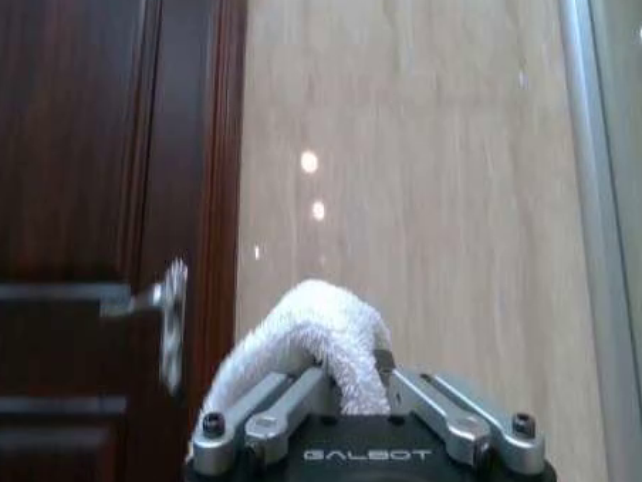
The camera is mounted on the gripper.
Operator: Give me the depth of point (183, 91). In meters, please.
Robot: 0.824 meters from the camera.
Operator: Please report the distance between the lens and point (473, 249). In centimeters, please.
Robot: Looks like 67.2 centimeters.
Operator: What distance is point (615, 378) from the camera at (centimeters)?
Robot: 62.4 centimeters.
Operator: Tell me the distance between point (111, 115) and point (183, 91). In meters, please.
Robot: It's about 0.133 meters.
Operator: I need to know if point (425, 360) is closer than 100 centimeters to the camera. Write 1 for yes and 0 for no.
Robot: 1
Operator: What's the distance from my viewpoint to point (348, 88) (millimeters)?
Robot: I'd say 717 millimeters.
